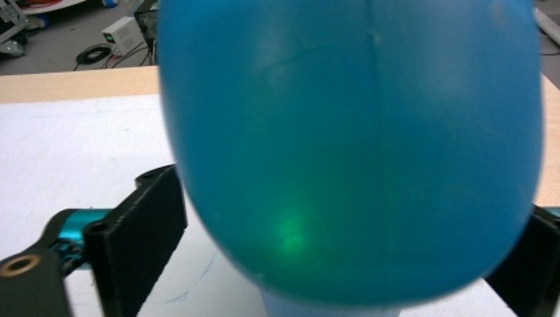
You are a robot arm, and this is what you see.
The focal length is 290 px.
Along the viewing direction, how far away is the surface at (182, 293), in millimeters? approx. 169 millimeters
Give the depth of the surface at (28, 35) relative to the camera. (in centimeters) approx. 217 centimeters
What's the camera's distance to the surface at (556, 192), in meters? approx. 0.21 meters
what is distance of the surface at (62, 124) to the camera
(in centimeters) approx. 28 centimeters
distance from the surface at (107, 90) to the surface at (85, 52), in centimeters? approx. 195 centimeters
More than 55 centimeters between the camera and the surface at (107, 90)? no
